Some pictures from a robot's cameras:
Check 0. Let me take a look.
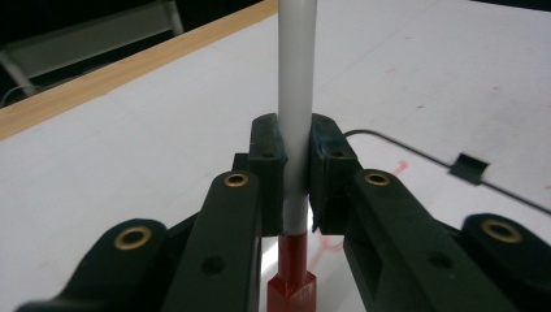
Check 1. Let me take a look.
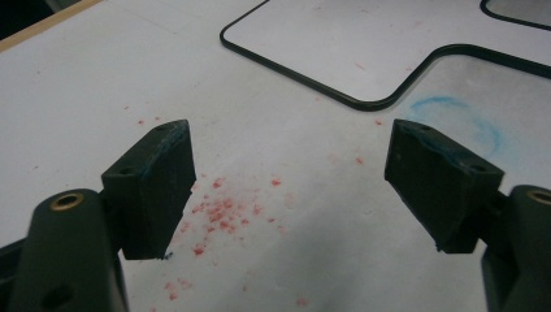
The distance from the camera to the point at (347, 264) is 12.0 centimetres.
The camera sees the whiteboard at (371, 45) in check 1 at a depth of 19.9 centimetres.
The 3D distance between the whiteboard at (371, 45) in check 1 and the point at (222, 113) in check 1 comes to 11.5 centimetres.
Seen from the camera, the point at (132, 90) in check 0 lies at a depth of 25.7 centimetres.
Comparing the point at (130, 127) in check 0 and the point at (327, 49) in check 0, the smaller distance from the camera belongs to the point at (130, 127) in check 0.
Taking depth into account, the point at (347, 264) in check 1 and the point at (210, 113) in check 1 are 12.6 centimetres apart.
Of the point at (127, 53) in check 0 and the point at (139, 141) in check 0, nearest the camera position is the point at (139, 141) in check 0.
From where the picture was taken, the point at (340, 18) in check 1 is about 22.3 centimetres away.
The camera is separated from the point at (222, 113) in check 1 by 18.6 centimetres.
